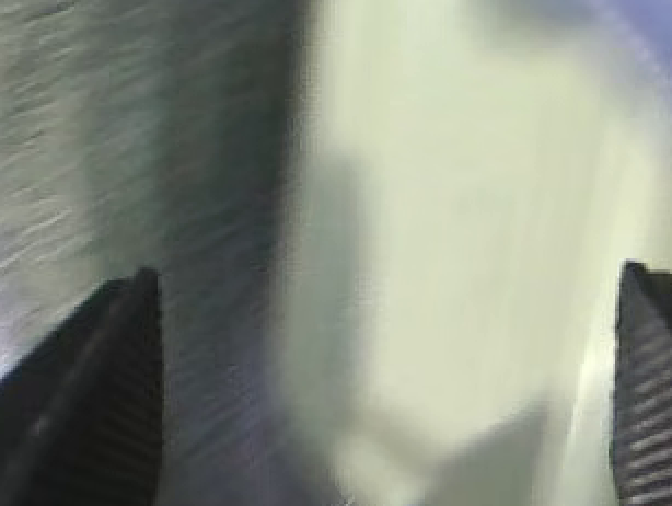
[request] How far back from the lens is the spot at pixel (112, 441)?
[A] 20.4 cm [B] 10.1 cm
[reply] B
[request] From the camera, how far is the spot at pixel (119, 463)?
[A] 19.0 cm [B] 10.4 cm [C] 62.6 cm [D] 34.5 cm
[reply] B
[request] Give me the depth of the spot at pixel (36, 423).
[A] 18.3 cm [B] 8.9 cm
[reply] B
[request] Estimate the distance from the camera to the spot at pixel (101, 445).
[A] 9.9 cm [B] 31.0 cm [C] 17.5 cm
[reply] A
